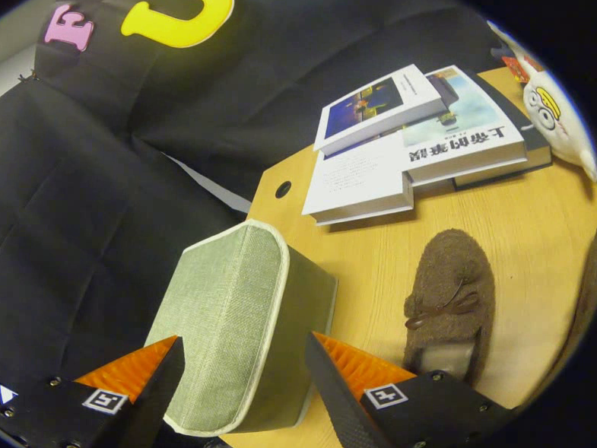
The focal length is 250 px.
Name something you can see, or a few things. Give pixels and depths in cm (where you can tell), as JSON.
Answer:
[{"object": "white plush toy", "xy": [550, 116]}, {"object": "green fabric storage box", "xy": [238, 314]}, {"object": "wooden table", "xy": [519, 215]}, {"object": "brown fuzzy shoe", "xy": [447, 299], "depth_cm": 16.6}]

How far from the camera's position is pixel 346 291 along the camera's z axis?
1.114 ft

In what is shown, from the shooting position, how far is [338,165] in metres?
0.396

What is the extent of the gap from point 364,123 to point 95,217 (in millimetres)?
905

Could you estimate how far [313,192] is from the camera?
1.342 feet

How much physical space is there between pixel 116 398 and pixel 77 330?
0.890m

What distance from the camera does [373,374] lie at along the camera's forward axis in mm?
88

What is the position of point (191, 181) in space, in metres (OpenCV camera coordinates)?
(-0.452, -0.218, 0.989)

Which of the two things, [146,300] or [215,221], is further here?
[215,221]

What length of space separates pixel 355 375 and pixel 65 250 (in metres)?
0.946

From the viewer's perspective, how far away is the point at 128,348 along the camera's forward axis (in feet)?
2.100

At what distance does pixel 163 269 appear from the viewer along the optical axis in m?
0.832

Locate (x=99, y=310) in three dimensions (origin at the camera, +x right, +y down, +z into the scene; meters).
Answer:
(-0.673, 0.342, 0.608)

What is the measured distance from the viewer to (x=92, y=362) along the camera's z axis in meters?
0.511

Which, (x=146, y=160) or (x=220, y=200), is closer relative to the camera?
(x=146, y=160)

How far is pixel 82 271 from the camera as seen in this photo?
0.603 meters

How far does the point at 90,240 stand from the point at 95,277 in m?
0.154

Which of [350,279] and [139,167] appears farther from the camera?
[139,167]
